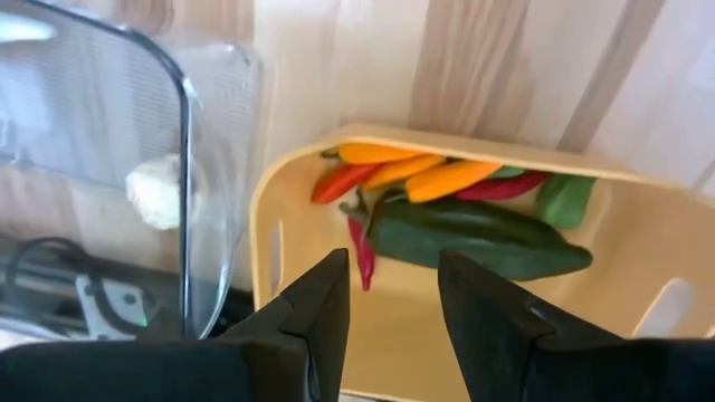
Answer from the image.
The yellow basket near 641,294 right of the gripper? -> yep
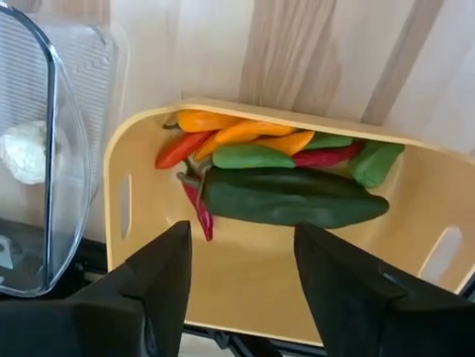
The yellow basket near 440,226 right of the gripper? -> yep
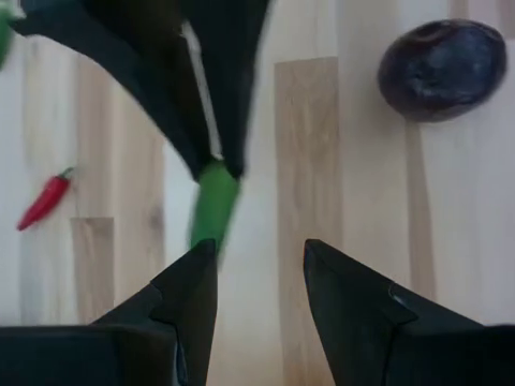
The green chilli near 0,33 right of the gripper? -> nope
